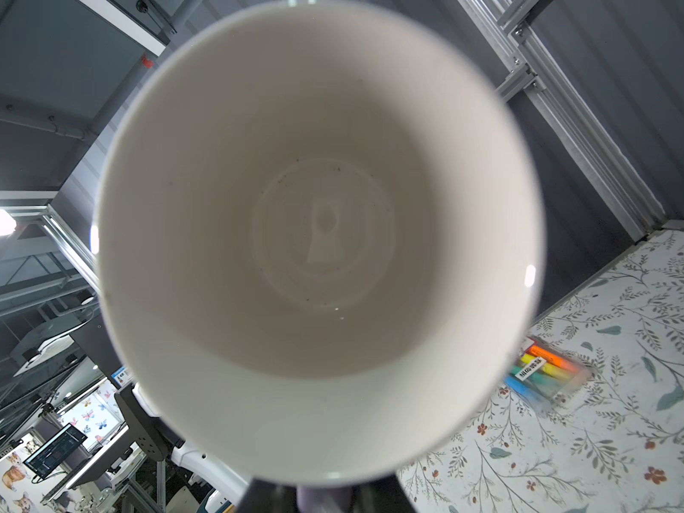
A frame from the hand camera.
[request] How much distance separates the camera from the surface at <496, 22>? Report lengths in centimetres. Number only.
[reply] 55.8
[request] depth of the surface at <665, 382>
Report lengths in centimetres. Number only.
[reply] 38.3
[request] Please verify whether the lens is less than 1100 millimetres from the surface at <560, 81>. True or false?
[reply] True
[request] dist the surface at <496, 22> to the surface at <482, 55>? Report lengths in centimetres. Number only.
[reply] 5.2
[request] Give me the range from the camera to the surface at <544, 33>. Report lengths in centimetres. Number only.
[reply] 53.4
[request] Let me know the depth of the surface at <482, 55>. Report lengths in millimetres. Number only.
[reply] 594
